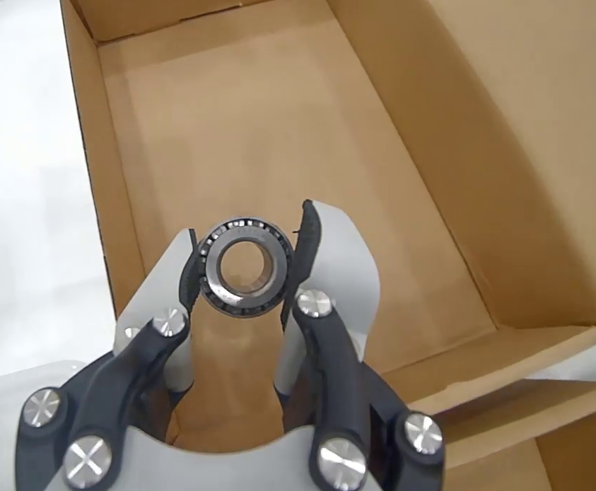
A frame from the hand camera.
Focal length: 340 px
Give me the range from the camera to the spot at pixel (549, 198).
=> Maybe 17.9cm.
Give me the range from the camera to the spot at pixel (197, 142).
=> Maybe 23.1cm.
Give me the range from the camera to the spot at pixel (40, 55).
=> Maybe 23.7cm.
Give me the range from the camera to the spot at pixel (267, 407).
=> Maybe 19.9cm.
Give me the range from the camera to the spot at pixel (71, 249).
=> Maybe 20.5cm.
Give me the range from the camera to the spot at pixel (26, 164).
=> Maybe 21.4cm.
